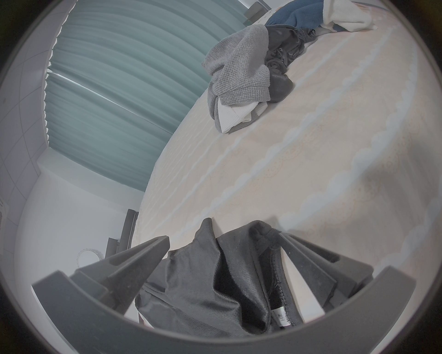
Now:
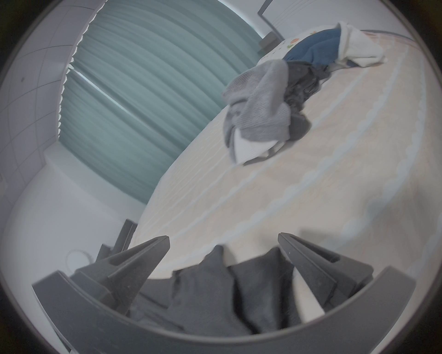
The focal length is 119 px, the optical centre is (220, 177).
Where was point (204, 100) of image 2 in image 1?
[191, 77]
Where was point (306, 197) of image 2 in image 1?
[289, 154]
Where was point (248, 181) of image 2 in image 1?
[233, 147]
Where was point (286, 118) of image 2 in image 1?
[266, 78]
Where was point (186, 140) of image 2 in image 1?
[177, 121]
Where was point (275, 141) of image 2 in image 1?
[256, 102]
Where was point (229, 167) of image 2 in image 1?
[215, 138]
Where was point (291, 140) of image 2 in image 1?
[274, 101]
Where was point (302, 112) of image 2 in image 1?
[285, 74]
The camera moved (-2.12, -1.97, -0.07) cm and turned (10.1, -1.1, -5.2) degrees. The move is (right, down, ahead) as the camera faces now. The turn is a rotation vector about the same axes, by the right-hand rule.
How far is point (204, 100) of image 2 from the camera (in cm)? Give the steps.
Same point in image 1: (191, 77)
Lens distortion: too large to triangulate
Depth ≈ 119.5 cm
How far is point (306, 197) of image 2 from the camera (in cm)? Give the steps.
Same point in image 1: (289, 154)
Lens distortion: too large to triangulate
Depth ≈ 11.9 cm
